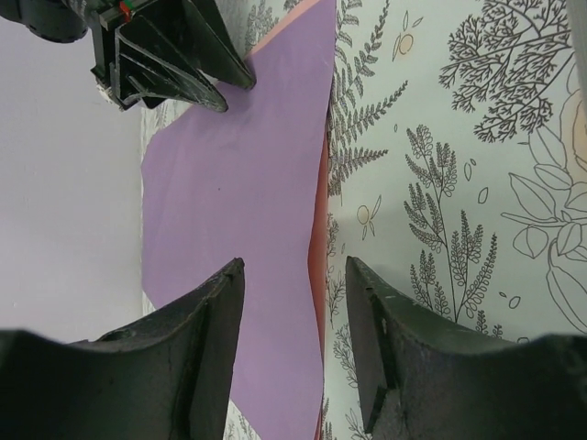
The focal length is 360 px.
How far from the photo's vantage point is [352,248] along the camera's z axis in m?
0.172

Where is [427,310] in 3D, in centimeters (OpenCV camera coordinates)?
(3.3, 2.3, 9.2)

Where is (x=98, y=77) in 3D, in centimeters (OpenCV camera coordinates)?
(-16.7, -12.0, 29.7)

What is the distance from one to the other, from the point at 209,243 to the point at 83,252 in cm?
41.5

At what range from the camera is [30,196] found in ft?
1.979

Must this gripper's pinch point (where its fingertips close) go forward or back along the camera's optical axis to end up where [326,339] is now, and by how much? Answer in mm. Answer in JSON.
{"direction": "forward", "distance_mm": 39}

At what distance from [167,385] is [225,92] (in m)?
0.297

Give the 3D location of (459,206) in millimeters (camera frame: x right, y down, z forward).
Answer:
(56, -5, 125)

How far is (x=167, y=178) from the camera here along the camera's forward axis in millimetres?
503

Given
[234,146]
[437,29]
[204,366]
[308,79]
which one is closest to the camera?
[204,366]

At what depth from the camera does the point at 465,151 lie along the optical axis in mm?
123

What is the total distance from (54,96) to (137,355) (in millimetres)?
767

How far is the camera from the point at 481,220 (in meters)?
0.118

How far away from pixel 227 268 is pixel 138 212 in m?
0.633

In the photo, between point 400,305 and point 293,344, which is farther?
point 293,344

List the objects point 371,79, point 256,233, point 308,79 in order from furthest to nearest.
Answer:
point 256,233 > point 308,79 > point 371,79

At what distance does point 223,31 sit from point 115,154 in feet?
1.730

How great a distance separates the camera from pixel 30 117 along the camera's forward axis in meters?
0.620

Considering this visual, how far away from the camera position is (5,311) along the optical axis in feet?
1.845

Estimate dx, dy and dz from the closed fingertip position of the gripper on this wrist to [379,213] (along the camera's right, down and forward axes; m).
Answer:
(0.037, -0.023, 0.008)

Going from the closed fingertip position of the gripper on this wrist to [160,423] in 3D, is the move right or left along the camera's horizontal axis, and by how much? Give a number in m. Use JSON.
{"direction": "left", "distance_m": 0.023}

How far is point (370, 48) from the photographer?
0.163 m

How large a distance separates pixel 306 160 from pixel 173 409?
15.9cm

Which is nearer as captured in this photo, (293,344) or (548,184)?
(548,184)

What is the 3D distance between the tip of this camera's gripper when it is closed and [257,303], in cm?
11.9

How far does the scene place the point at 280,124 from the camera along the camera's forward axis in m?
0.233

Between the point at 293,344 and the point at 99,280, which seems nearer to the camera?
the point at 293,344
